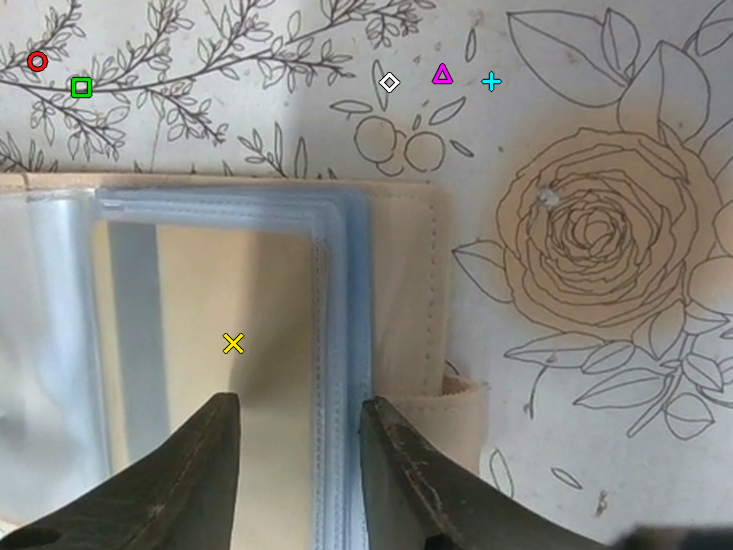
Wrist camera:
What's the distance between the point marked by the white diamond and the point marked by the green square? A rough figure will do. 7 centimeters.
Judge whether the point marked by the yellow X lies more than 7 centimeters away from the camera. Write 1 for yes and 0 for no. 1
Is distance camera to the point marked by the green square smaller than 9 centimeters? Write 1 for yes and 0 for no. 0
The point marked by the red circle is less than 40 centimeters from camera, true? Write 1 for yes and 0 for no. 1
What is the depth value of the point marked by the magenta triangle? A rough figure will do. 14 centimeters.
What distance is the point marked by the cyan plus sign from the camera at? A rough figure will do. 14 centimeters.
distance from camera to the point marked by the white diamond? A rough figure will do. 14 centimeters.
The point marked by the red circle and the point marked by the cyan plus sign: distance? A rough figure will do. 11 centimeters.
